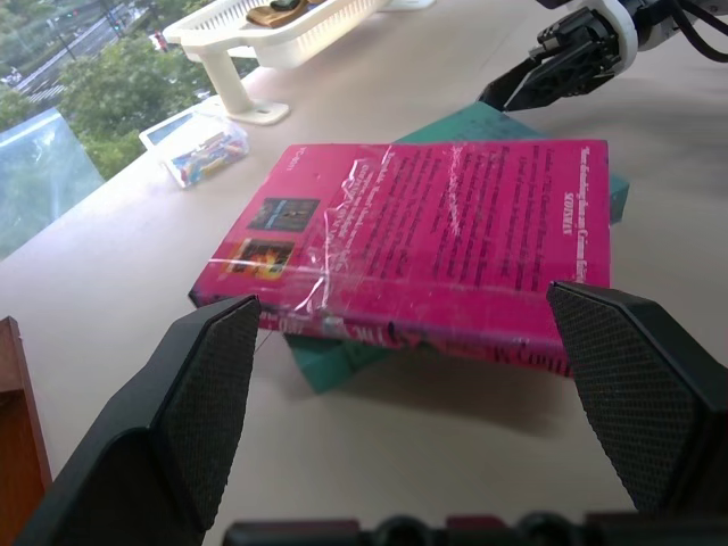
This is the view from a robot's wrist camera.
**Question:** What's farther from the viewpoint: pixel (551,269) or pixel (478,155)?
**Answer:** That's pixel (478,155).

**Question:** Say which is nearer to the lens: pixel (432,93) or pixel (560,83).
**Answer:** Pixel (560,83), it seems.

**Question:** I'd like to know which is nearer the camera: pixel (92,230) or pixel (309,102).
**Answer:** Pixel (92,230), by the look of it.

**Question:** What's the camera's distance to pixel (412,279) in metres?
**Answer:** It's 0.22 meters away.

